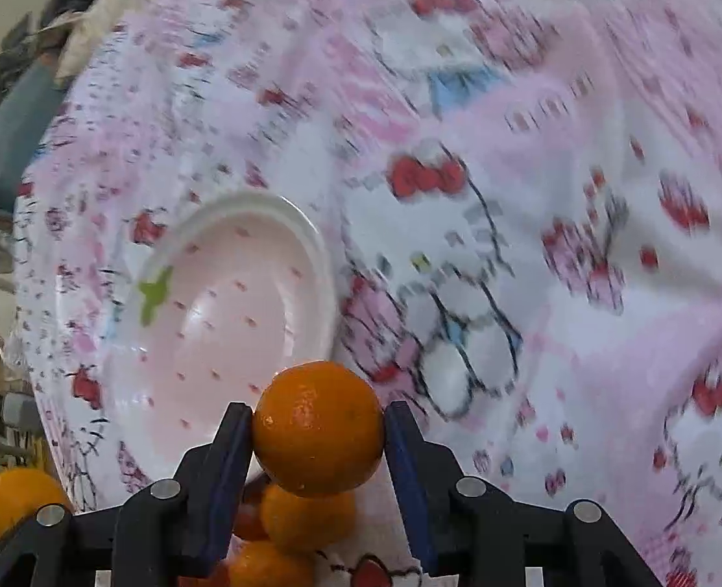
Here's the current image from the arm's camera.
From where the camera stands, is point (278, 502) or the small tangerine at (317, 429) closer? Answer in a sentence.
Weighing point (278, 502) against the small tangerine at (317, 429) for camera distance, the nearer is the small tangerine at (317, 429).
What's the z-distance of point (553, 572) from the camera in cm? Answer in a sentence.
Point (553, 572) is at a depth of 6.4 cm.
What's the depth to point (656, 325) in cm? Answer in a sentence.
From where the picture was taken, point (656, 325) is about 13.3 cm away.
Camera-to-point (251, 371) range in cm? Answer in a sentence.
From the lens, point (251, 371) is about 23.7 cm away.
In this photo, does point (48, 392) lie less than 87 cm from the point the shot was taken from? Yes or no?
yes
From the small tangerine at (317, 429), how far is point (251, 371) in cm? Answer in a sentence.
A straight line from the small tangerine at (317, 429) to point (251, 371) would be 14.4 cm long.
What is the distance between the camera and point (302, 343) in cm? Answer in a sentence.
Looking through the camera, point (302, 343) is about 22.3 cm away.
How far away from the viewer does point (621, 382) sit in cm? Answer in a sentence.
From the look of it, point (621, 382) is 13.3 cm from the camera.
